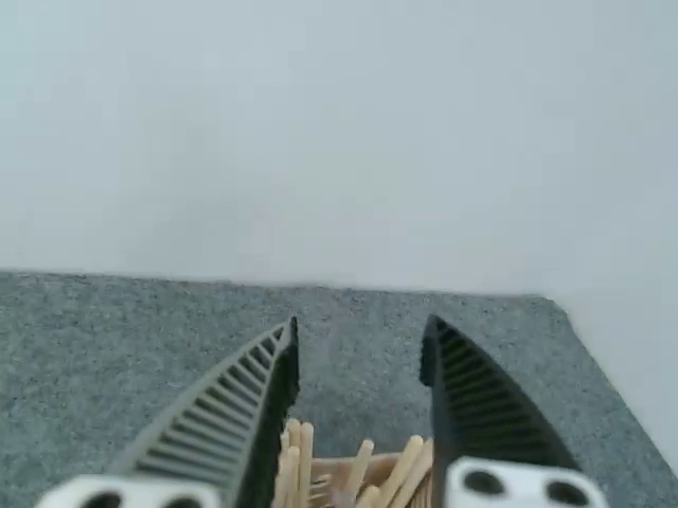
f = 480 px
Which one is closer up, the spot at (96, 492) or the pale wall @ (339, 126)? the spot at (96, 492)
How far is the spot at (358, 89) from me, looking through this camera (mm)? 361 mm
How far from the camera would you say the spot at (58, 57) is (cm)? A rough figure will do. 29 cm
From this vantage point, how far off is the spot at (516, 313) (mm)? 657 mm
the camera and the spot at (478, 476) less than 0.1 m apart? yes
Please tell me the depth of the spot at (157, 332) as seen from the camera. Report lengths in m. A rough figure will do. 0.40 m
